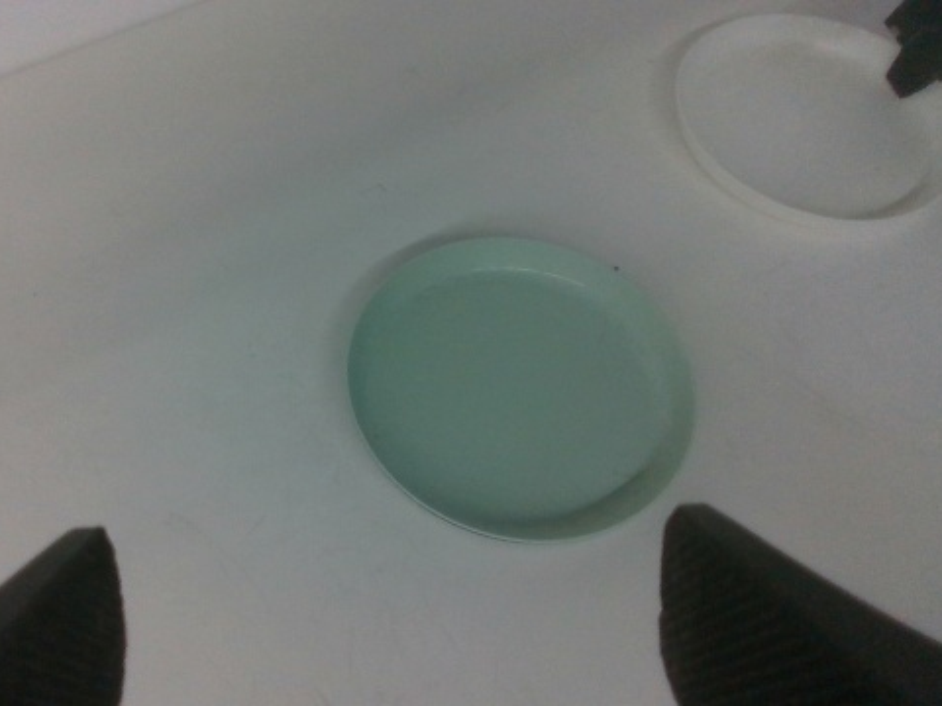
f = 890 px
Is the green bowl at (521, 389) still farther away than 20 cm along the line the tool tip is pointing? Yes or no? yes
State whether the green bowl appears left or right of the gripper. Reply in plain English. From what I can see, right.
